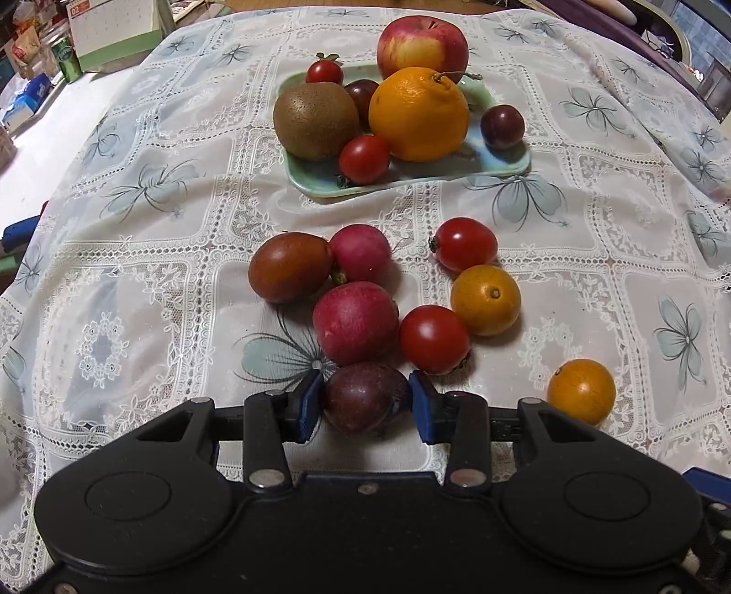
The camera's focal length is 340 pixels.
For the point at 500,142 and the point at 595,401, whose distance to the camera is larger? The point at 500,142.
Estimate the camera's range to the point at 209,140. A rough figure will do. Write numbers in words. Twenty-three centimetres.
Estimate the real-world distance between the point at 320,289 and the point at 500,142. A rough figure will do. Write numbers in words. Eighteen centimetres.
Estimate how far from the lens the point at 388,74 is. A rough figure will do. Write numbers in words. Twenty-three centimetres.
